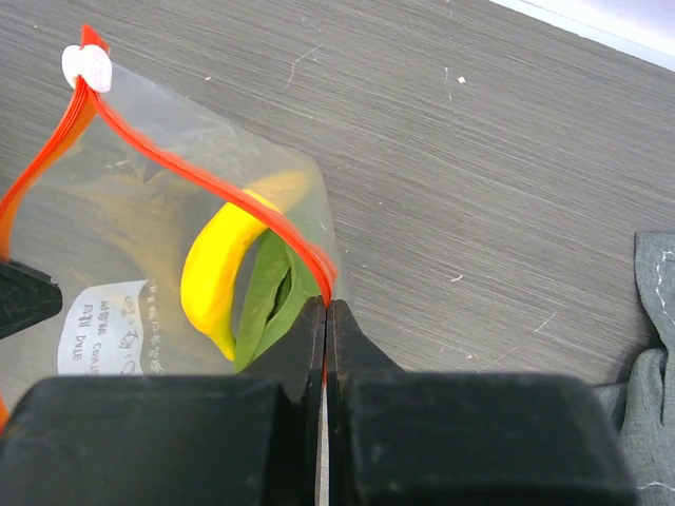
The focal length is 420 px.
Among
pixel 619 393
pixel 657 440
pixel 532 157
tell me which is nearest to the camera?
pixel 657 440

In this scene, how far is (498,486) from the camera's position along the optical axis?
0.097ft

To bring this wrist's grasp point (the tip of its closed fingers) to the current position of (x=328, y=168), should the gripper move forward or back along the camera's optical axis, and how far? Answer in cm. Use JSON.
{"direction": "forward", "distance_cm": 25.7}

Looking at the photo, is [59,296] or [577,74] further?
[577,74]

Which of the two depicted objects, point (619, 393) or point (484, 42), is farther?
point (484, 42)

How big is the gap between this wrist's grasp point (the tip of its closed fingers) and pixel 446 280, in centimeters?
26.5

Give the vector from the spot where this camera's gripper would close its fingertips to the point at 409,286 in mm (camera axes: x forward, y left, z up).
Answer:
(238, -75, -9)

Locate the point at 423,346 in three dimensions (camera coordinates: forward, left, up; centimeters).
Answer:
(37.7, -8.3, -8.1)

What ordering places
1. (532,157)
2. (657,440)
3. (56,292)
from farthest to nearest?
1. (532,157)
2. (657,440)
3. (56,292)

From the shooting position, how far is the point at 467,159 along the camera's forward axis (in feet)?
1.361

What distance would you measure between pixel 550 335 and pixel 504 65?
0.283 metres

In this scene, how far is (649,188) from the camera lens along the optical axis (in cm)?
41.8

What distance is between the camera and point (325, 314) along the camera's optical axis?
129 millimetres

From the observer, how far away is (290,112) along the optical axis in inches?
16.35

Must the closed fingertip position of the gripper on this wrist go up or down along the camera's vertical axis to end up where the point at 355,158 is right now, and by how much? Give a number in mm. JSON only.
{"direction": "up", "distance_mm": 116}

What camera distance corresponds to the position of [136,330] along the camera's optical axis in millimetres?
366

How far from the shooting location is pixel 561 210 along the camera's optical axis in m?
0.409

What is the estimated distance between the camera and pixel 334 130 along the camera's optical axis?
16.31 inches

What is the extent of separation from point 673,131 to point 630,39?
113 millimetres

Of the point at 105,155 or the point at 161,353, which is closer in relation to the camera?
the point at 161,353

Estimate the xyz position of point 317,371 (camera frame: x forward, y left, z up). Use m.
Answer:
(0.087, 0.003, -0.024)

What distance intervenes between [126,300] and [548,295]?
0.392 meters

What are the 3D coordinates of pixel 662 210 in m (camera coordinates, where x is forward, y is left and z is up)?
(0.414, -0.335, 0.048)

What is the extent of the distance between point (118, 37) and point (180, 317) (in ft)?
0.980

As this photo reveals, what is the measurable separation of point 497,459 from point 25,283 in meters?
0.189

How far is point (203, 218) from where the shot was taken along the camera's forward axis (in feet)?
1.261

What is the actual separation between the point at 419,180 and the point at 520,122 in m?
0.128
